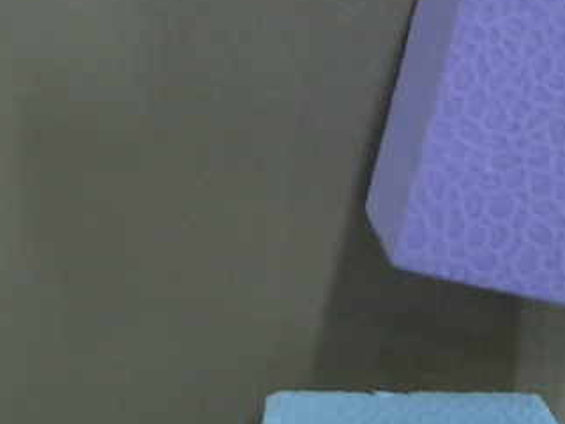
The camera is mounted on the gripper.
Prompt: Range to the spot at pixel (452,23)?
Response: 12.8 centimetres

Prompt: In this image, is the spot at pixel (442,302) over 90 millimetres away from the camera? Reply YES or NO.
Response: YES

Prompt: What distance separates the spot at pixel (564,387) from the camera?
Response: 20.2 centimetres

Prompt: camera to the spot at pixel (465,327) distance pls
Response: 19.9 centimetres

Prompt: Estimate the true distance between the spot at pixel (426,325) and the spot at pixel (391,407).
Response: 3.6 centimetres

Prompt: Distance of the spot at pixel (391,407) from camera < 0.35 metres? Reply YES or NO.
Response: YES

